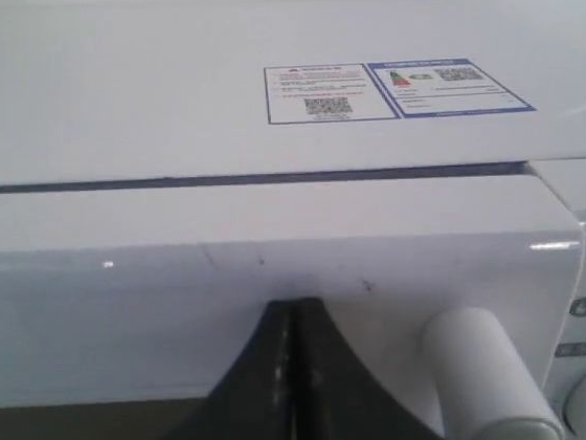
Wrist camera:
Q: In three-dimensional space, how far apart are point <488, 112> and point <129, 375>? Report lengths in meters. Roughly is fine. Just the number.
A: 0.14
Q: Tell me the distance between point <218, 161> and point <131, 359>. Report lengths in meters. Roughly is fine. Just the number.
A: 0.06
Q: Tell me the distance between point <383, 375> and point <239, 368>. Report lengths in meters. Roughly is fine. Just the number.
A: 0.06
